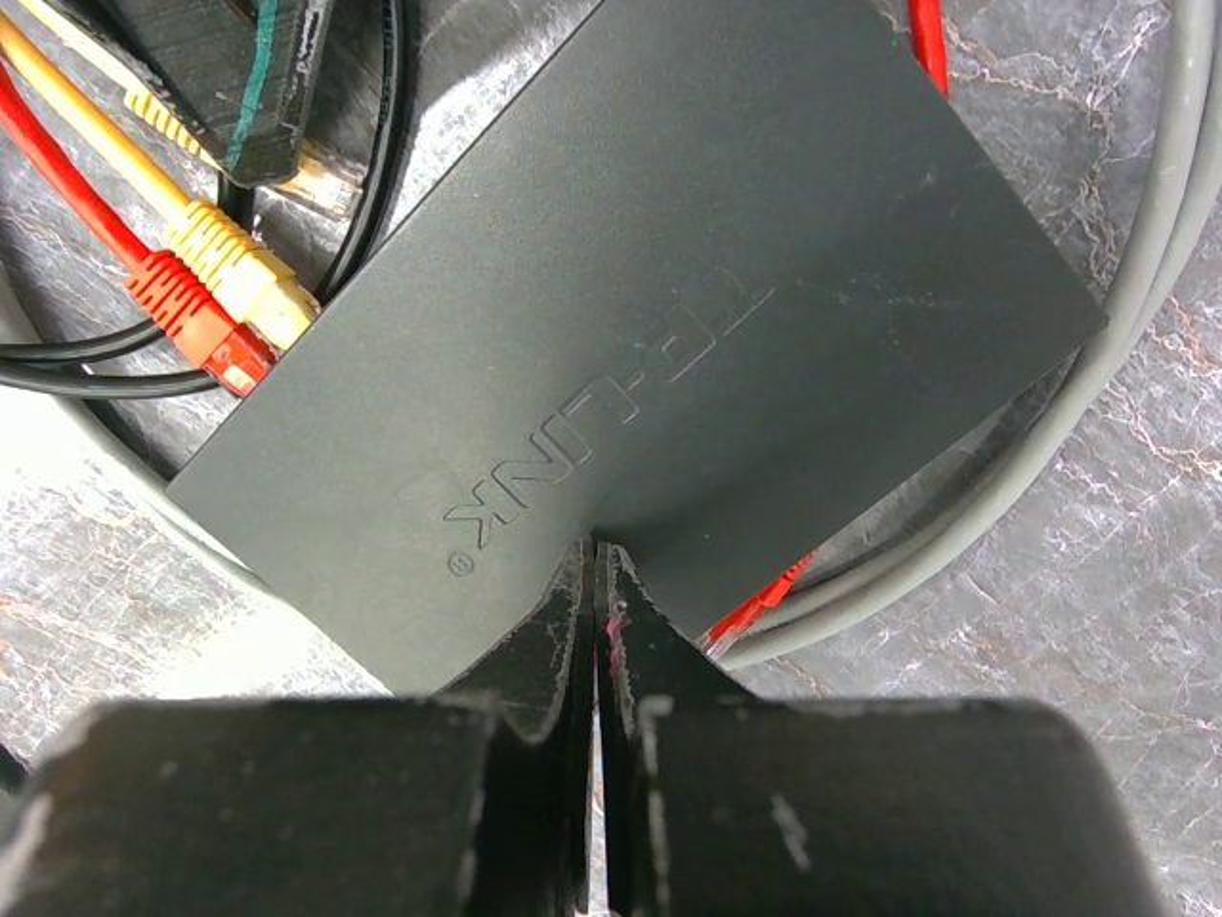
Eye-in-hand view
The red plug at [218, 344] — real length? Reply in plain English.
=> 3.2 cm.
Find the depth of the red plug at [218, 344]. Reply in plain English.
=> Close to 15.1 cm.
